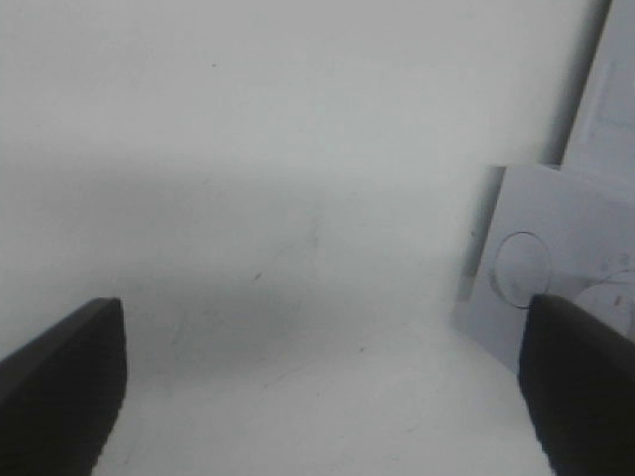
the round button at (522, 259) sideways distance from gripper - 3.8 inches right.
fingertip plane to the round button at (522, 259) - 5.8 inches.
